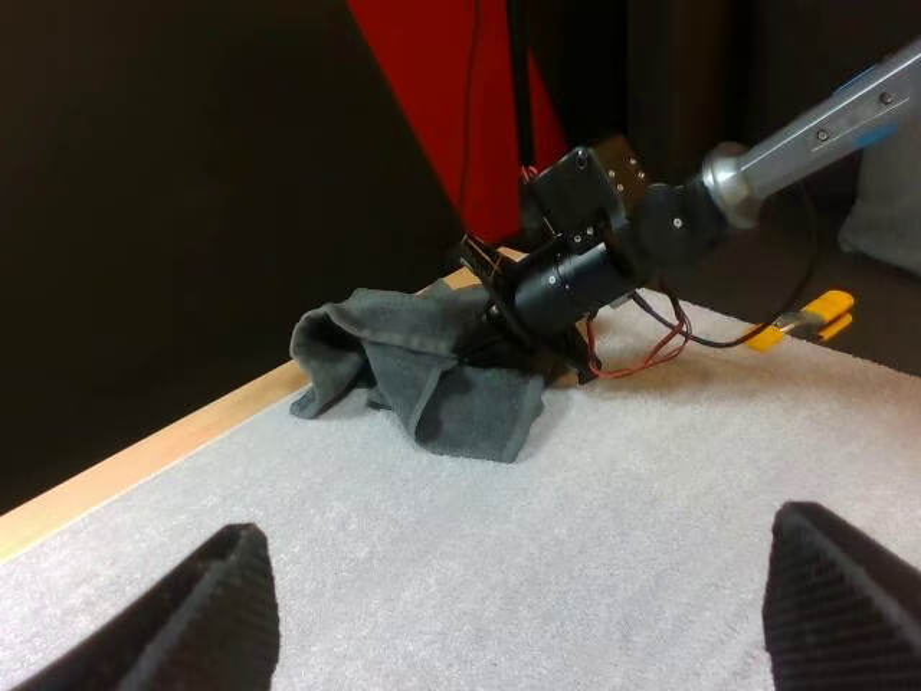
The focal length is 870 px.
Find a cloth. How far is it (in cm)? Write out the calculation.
Pixel: (395, 344)
Endpoints: (290, 348), (544, 381)
Size in the image = sqrt((544 - 290)^2 + (381 - 348)^2) = 256 px
Actual size ≈ 21.2 cm
Depth = focal length * actual size / size in the image = 870 * 21.2 / 256 = 72.0 cm
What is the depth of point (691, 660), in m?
0.495
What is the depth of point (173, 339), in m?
1.274
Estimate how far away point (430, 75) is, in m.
1.475
